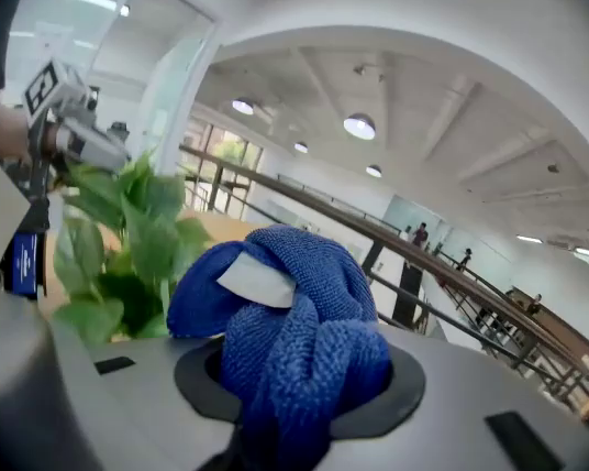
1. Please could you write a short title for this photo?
Robot Gripper at Work Indoors
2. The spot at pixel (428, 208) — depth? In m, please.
4.61 meters.
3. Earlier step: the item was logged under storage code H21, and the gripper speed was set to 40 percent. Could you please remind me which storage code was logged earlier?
The storage code logged earlier was H21.
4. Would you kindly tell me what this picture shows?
A wrist-mounted camera view shows a bunched blue cloth at the gripper, with a leafy green plant, a railing and a bright indoor space with people in the background.
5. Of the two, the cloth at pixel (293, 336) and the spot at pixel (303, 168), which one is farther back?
The spot at pixel (303, 168).
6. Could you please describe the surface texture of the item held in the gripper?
Bumpy, woven-looking texture
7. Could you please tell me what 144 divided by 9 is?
144 divided by 9 is 16.
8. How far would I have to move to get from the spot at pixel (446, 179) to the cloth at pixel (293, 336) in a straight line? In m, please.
6.64 meters.
